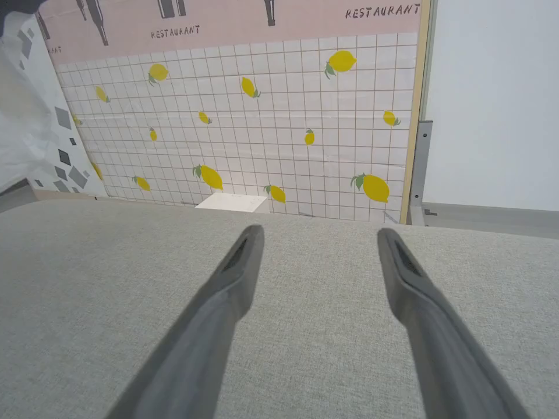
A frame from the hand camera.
Measured from the camera, the closer of the point at x=299, y=375 and the lemon-print panel near x=264, y=116 is the point at x=299, y=375.
The camera is separated from the point at x=219, y=208 by 94.8 cm.
Relative to the camera, the point at x=527, y=87 sits at a depth of 68.8 cm.
Looking at the point at x=43, y=246 and the point at x=519, y=252, the one further back is the point at x=43, y=246.
Of the point at x=347, y=55 and the point at x=52, y=195, the one farther from the camera is the point at x=52, y=195.
Straight-line distance, the lemon-print panel near x=264, y=116 to the point at x=527, y=87: 72.4 cm.
